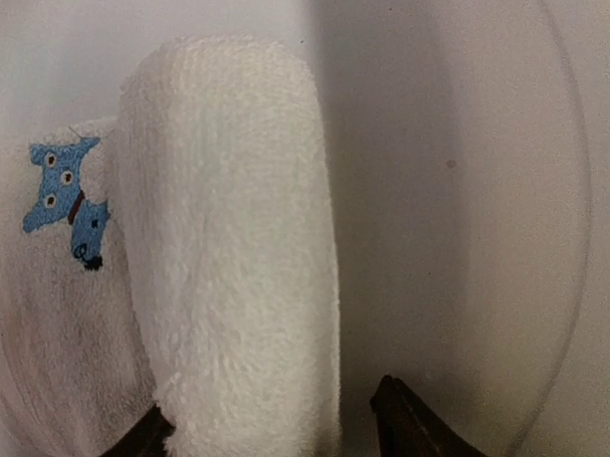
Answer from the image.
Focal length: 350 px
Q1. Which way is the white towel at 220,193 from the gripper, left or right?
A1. left

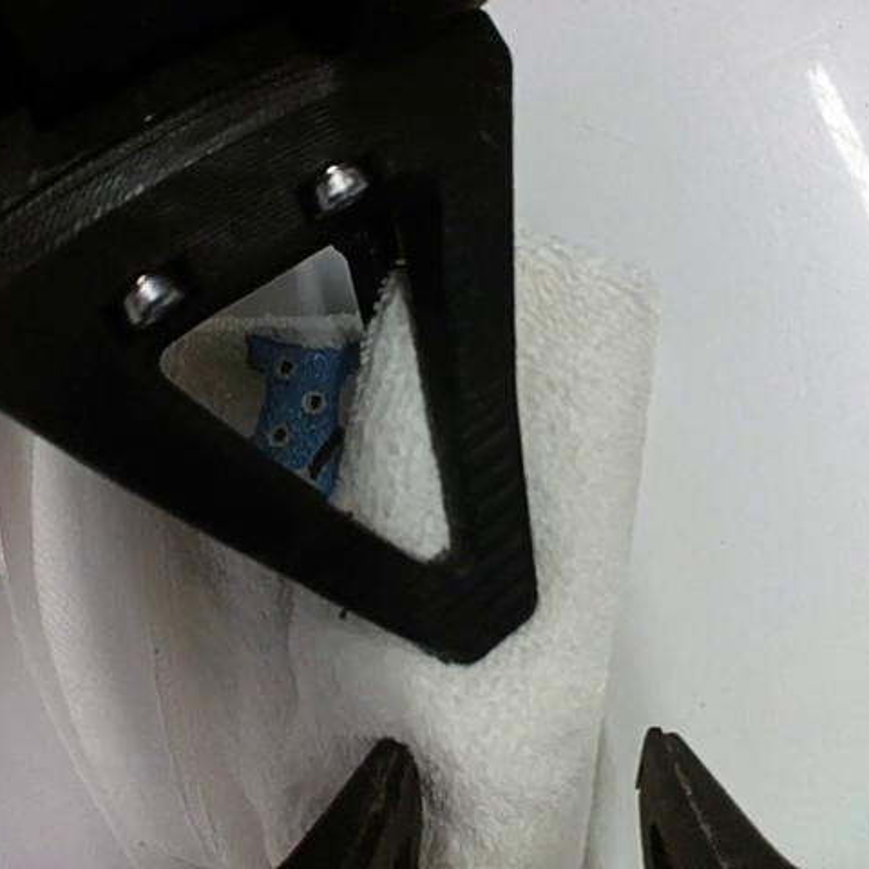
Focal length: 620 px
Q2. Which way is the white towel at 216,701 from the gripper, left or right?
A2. left

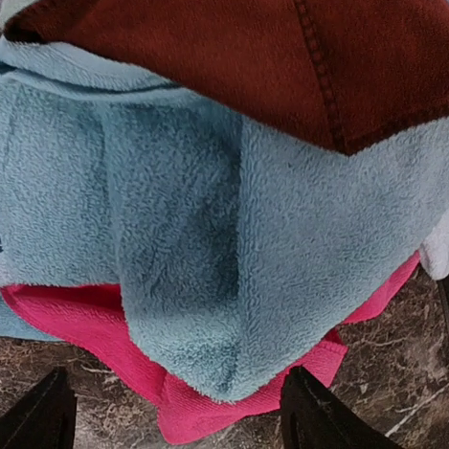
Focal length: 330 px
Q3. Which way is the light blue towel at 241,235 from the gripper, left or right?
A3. right

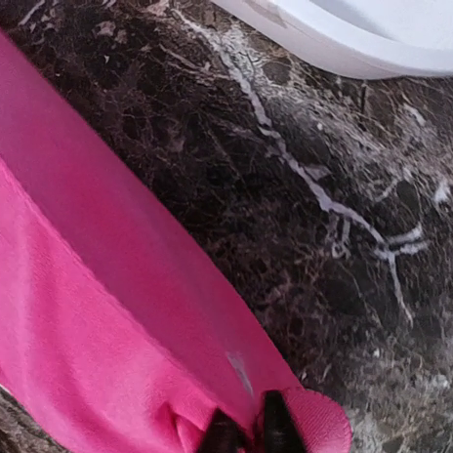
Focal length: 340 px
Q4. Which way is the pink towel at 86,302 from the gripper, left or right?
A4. left

